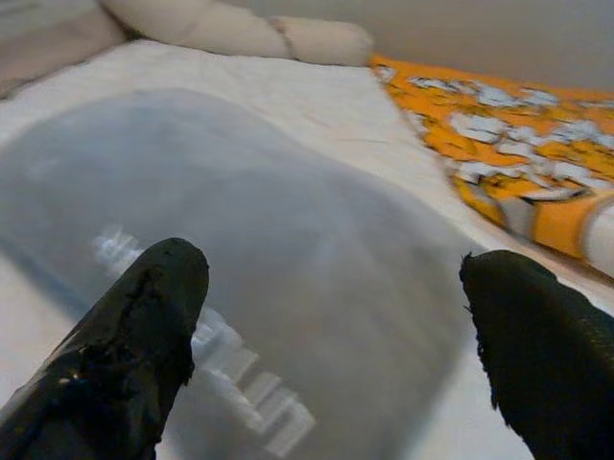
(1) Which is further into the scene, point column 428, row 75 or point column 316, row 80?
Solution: point column 428, row 75
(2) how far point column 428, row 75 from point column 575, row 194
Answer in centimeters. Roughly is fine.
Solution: 73
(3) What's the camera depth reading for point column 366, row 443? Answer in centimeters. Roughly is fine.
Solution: 16
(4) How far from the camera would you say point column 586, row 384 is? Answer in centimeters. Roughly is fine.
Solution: 6
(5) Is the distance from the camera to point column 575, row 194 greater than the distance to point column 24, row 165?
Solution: yes
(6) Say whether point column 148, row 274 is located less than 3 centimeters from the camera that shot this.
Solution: no
